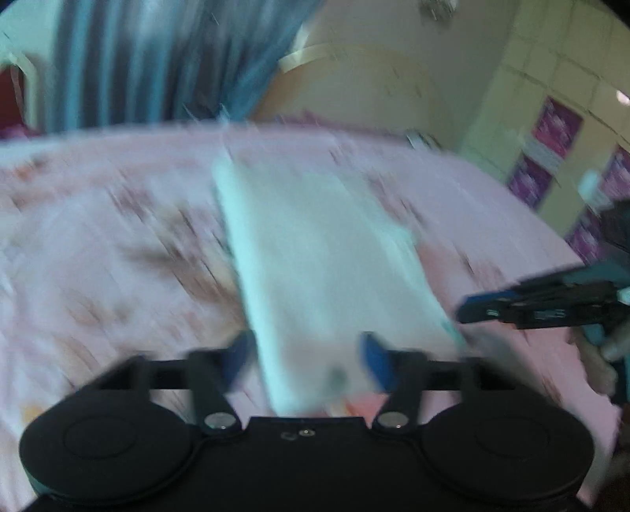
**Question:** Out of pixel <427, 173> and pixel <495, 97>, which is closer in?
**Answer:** pixel <427, 173>

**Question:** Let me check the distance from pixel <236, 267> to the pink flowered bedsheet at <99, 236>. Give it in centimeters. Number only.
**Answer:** 14.4

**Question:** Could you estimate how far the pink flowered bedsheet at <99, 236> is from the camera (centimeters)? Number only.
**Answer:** 23.0

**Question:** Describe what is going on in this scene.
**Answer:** A pale cloth lies spread out on a bed covered with a pink flowered sheet. A black gripper is at the bottom of the view, and another black gripper-like device reaches in from the right. Behind the bed are a blue curtain and a pale wall with purple pictures on it.

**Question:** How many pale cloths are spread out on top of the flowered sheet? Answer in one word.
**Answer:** One

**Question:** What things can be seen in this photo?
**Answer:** A pale cloth, a bed with a pink flowered sheet, a blue curtain, purple pictures on a wall, and black gripper devices are in view.

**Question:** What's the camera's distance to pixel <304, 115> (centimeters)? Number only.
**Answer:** 165.9

